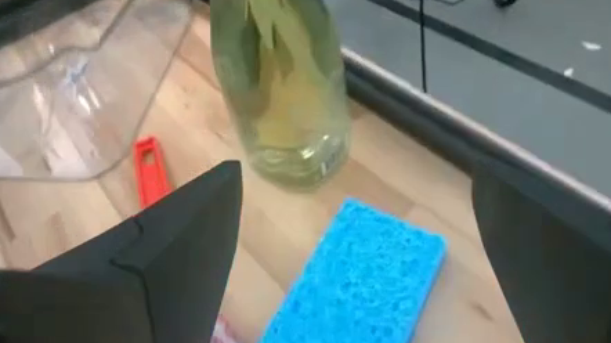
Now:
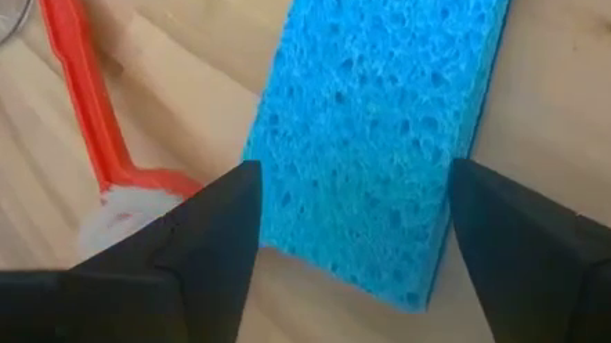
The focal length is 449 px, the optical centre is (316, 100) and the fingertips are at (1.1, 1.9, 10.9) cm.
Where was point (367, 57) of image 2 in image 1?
[359, 284]
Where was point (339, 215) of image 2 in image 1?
out of view
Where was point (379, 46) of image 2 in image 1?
[367, 280]
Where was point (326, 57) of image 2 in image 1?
[336, 277]
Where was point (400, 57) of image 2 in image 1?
[377, 289]
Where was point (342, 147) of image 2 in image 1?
[335, 332]
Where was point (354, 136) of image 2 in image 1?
[343, 327]
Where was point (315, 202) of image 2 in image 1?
out of view
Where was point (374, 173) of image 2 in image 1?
out of view
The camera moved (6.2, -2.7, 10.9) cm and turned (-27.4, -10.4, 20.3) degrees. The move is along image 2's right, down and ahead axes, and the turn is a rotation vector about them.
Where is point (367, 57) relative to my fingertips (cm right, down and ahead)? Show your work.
In image 1: (359, 284)
Lens distortion: small
Without the rotation = (359, 284) rotated by (27.4, 10.4, -20.3) degrees = (461, 26)
Parallax in x = 461 − 367 = 94 px
Pixels from centre = 461 − 316 = 145 px
Depth = (focal length × move right − pixels from centre × move ahead) / parallax = (449 × 6.2 − 145 × 10.9) / 94 = (2783.8 − 1580.5) / 94 = 1203.3 / 94 = 12.8 cm
Right of the camera = (x − centre x) × depth / focal length = (367 − 316) × 12.8 / 449 = 1.5 cm
Down from the camera = (y − centre y) × depth / focal length = (57 − 100) × 12.8 / 449 = -1.2 cm
Offset = (right, down, depth) − fingertips = (1.5, -1.2, 12.8) − (1.1, 1.9, 10.9) = (0.4, -3.1, 1.9) cm
Between the fingers? no
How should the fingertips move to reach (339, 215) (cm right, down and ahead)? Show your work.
In image 1: out of view, so can't triangulate
Depth by eye ≈ 12.0 cm
Right of the camera = (x − centre x) × depth / focal length = (339 − 316) × 12.0 / 449 = 0.6 cm
Down from the camera = (y − centre y) × depth / focal length = (215 − 100) × 12.0 / 449 = 3.1 cm
Offset = (right, down, depth) − fingertips = (0.6, 3.1, 12.0) − (1.1, 1.9, 10.9) = (-0.5, 1.2, 1.1) cm
Between the fingers? maybe
